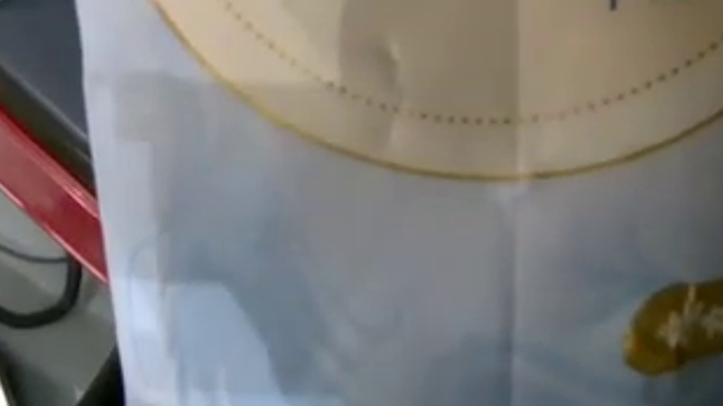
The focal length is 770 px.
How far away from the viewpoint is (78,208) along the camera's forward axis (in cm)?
25.0

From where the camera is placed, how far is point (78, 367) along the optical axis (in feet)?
3.644

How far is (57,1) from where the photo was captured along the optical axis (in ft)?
0.816

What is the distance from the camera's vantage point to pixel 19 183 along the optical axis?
0.256 metres

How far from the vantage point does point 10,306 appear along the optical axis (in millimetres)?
1116

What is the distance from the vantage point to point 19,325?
112.1 cm

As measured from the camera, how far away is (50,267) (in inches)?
44.34
